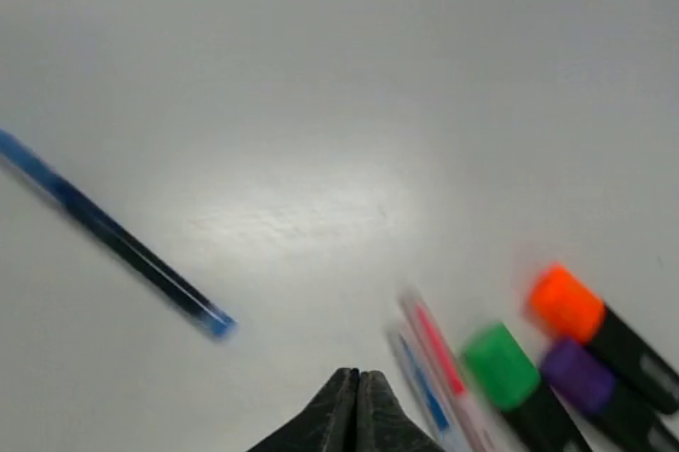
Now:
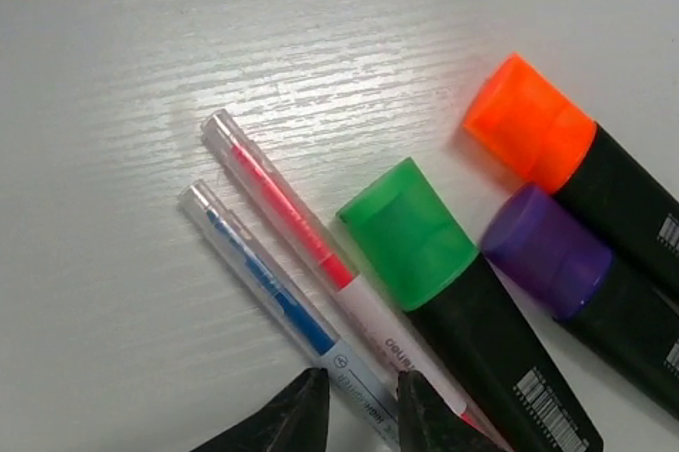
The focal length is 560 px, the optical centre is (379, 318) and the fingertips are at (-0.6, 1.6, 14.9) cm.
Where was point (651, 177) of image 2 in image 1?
[635, 333]
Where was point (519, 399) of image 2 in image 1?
out of view
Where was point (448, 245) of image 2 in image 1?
[523, 372]
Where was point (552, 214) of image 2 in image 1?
[580, 354]
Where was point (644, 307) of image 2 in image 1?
[633, 409]
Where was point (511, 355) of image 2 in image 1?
[562, 437]
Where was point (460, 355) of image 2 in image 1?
[531, 437]
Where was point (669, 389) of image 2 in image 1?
out of view
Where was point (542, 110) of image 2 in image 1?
[574, 297]
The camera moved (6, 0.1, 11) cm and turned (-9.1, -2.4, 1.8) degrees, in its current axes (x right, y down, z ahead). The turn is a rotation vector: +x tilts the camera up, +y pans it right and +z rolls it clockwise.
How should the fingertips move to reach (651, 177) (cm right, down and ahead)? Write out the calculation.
In image 1: (635, 333)
Lens distortion: small
With the camera's turn undone = (635, 333) rotated by (9.1, 2.4, -1.8) degrees = (666, 234)
Shift in y = 234 - 177 = 57 px
Pixels from centre = 234 - 318 = -84 px
Depth = (focal length * move down - pixels from centre * move ahead) / shift = (560 * 0.1 - (-84) * 11) / 57 = (56 - (-924)) / 57 = 980 / 57 = 17.2 cm
Right of the camera = (x - centre x) * depth / focal length = (651 - 379) * 17.2 / 560 = 8.4 cm
Down from the camera = (y - centre y) * depth / focal length = (177 - 318) * 17.2 / 560 = -4.3 cm
From the fingertips = (right, down, depth) - fingertips = (8.4, -4.3, 17.2) - (-0.6, 1.6, 14.9) = (9.0, -5.9, 2.3) cm
If I closed now, would that point be between the fingertips? no
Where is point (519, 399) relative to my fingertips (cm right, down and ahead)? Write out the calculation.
In image 1: out of view, so can't triangulate
Depth by eye: about 15.2 cm
Right of the camera = (x - centre x) * depth / focal length = (519 - 379) * 15.2 / 560 = 3.8 cm
Down from the camera = (y - centre y) * depth / focal length = (399 - 318) * 15.2 / 560 = 2.2 cm
From the fingertips = (right, down, depth) - fingertips = (3.8, 2.2, 15.2) - (-0.6, 1.6, 14.9) = (4.4, 0.6, 0.3) cm
If I closed now, would that point be between the fingertips? maybe
